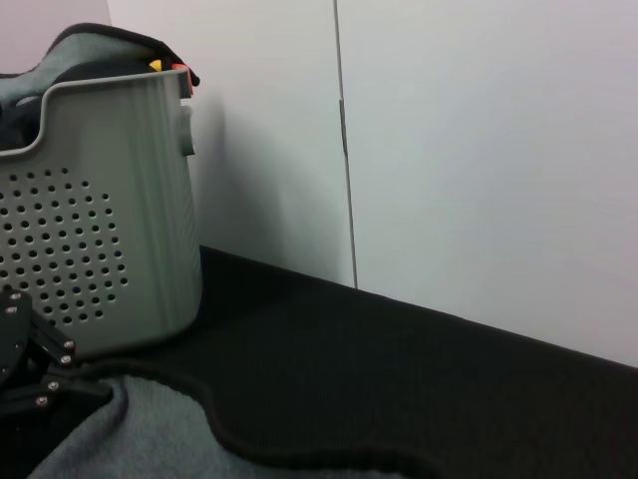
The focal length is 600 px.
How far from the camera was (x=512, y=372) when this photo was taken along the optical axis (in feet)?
1.399

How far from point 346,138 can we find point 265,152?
0.117 metres

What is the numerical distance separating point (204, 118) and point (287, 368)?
34.2 centimetres

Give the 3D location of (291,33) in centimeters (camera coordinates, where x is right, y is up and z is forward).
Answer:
(-3.0, 18.7, 54.4)

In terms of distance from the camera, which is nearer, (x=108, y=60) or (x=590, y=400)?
(x=590, y=400)

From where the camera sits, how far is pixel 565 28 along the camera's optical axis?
378 millimetres

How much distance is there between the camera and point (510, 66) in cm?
41.0

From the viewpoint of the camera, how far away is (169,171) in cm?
43.2

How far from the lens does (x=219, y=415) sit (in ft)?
1.279

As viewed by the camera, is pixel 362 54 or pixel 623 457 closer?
pixel 623 457

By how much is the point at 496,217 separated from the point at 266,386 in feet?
0.687

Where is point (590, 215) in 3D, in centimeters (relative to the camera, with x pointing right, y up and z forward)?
(17.5, 1.8, 40.3)

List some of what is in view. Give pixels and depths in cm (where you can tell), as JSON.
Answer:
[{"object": "towel", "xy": [130, 439]}, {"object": "box", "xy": [100, 219], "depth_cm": 41.3}]

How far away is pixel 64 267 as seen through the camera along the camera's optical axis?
41.5 centimetres

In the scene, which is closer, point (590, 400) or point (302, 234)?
point (590, 400)

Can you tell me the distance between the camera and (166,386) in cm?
42.2

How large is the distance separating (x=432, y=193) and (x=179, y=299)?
0.217m

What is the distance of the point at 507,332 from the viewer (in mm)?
476
